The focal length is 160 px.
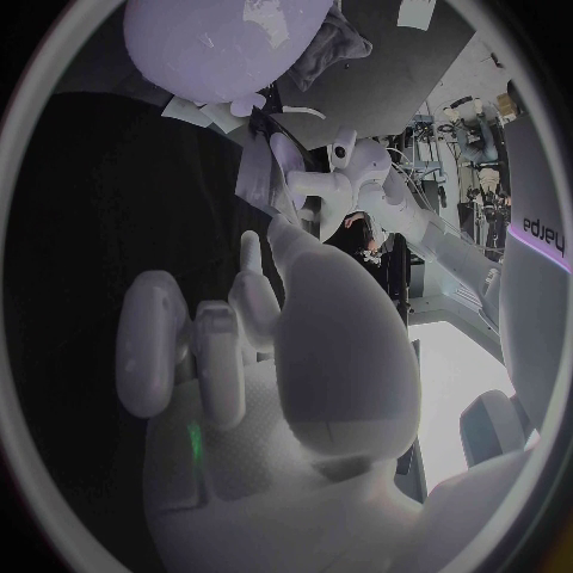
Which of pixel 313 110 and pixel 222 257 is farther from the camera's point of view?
pixel 222 257

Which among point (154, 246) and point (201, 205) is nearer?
point (154, 246)

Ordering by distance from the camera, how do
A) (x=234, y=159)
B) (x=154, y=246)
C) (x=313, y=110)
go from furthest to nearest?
(x=234, y=159)
(x=154, y=246)
(x=313, y=110)

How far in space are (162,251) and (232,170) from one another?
0.680 m

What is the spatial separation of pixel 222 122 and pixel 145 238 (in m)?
0.403

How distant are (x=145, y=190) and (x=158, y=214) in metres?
0.091

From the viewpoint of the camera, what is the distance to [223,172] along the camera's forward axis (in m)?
0.858

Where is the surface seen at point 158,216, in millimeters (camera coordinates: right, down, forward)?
(-471, -212, 483)

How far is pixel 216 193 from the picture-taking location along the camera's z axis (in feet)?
2.639

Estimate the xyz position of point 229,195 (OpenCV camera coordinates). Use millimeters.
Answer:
(-324, -454, 912)

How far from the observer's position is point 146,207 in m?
0.432

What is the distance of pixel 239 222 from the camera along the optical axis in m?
0.999

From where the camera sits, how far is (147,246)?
1.458ft

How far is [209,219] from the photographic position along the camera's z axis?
75.3 centimetres

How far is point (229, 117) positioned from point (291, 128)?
0.687 ft

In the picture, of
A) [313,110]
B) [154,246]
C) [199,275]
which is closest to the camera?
[313,110]

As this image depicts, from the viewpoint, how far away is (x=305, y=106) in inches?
12.87

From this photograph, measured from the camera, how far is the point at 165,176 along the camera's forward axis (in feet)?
1.635

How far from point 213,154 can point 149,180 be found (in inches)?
17.79

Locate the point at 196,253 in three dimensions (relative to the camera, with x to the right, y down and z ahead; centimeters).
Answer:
(-39.2, -11.9, 67.1)

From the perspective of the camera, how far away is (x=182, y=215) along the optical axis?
593mm

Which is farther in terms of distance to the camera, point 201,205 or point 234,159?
point 234,159

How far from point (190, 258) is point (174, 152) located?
404 millimetres
